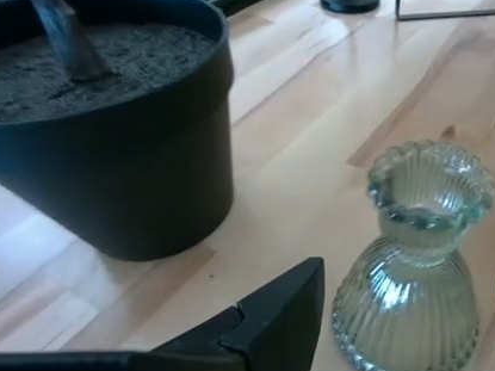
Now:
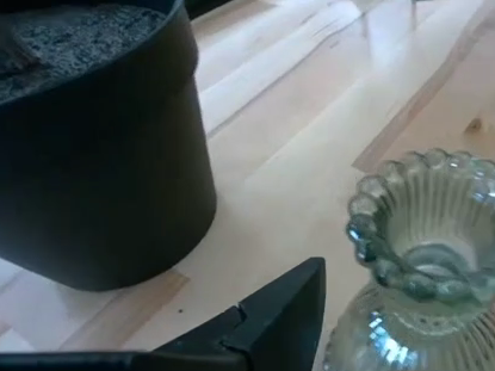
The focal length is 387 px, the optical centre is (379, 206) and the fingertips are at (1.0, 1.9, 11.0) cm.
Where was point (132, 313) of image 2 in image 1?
[167, 280]
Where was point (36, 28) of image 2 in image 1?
[97, 41]
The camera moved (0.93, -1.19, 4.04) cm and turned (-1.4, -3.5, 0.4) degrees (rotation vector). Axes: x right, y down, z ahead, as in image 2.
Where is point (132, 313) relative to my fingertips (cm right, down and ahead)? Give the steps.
In image 1: (167, 280)
Lens distortion: small
Corrected for the turn = (167, 280) rotated by (1.4, 3.5, -0.4) degrees = (198, 269)
Disparity in x = 198 − 132 = 66 px
Pixels from centre = 198 − 379 = -181 px
Depth = (focal length × move right − pixels from centre × move ahead) ÷ disparity = (387 × 0.93 − (-181) × 4.04) ÷ 66 = (359.91 − (-731.24)) ÷ 66 = 1091.15 ÷ 66 = 16.5 cm
Right of the camera = (x − centre x) × depth ÷ focal length = (132 − 379) × 16.5 ÷ 387 = -10.5 cm
Down from the camera = (y − centre y) × depth ÷ focal length = (313 − 206) × 16.5 ÷ 387 = 4.6 cm
Offset = (right, down, depth) − fingertips = (-10.5, 4.6, 16.5) − (1.0, 1.9, 11.0) = (-11.5, 2.7, 5.5) cm
Between the fingers? no
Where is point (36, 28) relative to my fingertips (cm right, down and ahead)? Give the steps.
In image 1: (97, 41)
Lens distortion: small
Corrected for the turn = (97, 41) rotated by (1.4, 3.5, -0.4) degrees = (128, 39)
Disparity in x = 128 − 36 = 92 px
Pixels from centre = 128 − 379 = -251 px
Depth = (focal length × move right − pixels from centre × move ahead) ÷ disparity = (387 × 0.93 − (-251) × 4.04) ÷ 92 = (359.91 − (-1014.04)) ÷ 92 = 1373.95 ÷ 92 = 14.9 cm
Right of the camera ≈ -13.4 cm
Down from the camera ≈ -7.0 cm
Offset = (right, down, depth) − fingertips = (-13.4, -7.0, 14.9) − (1.0, 1.9, 11.0) = (-14.4, -8.9, 3.9) cm
Between the fingers? no
